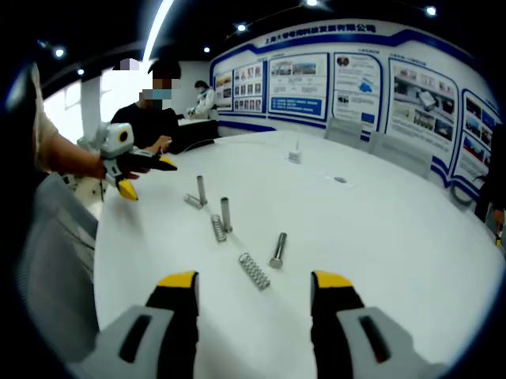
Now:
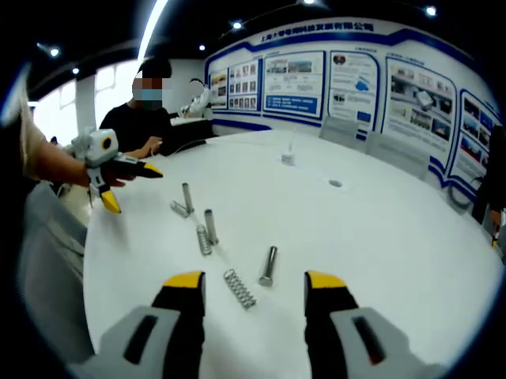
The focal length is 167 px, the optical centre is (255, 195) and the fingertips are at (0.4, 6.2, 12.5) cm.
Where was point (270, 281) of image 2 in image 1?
[280, 263]
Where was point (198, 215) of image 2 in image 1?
[211, 206]
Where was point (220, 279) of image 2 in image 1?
[236, 263]
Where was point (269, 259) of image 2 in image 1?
[279, 244]
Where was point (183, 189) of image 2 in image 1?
[198, 181]
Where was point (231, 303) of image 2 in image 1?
[246, 285]
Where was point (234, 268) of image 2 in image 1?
[248, 252]
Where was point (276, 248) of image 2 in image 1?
[285, 234]
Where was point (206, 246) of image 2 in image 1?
[221, 234]
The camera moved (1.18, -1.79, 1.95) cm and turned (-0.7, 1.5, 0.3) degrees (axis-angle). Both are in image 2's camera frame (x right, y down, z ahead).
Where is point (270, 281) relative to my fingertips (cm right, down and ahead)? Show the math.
In image 1: (280, 263)
Lens distortion: too large to triangulate
Depth: about 17.6 cm
Right of the camera: about 1.7 cm
Down from the camera: about 10.1 cm
From the fingertips = (right, down, depth) - fingertips = (1.7, 10.1, 17.6) - (0.4, 6.2, 12.5) = (1.3, 3.9, 5.1) cm
Between the fingers? no
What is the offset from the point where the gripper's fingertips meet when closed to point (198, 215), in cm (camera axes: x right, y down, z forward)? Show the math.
In image 1: (211, 206)
Lens distortion: small
Corrected for the turn = (211, 206) rotated by (0.7, -1.5, -0.3) degrees = (206, 204)
Shift in y = 204 - 215 = -11 px
Pixels from centre = 204 - 195 = 9 px
Depth = (focal length * move down - pixels from centre * move ahead) / shift = (167 * (-1.79) - 9 * 1.95) / (-11) = (-298.93 - 17.55) / (-11) = -316.48 / (-11) = 28.8 cm
Right of the camera: about -10.5 cm
Down from the camera: about 3.7 cm
From the fingertips = (right, down, depth) - fingertips = (-10.5, 3.7, 28.8) - (0.4, 6.2, 12.5) = (-10.9, -2.5, 16.3) cm
Between the fingers? no
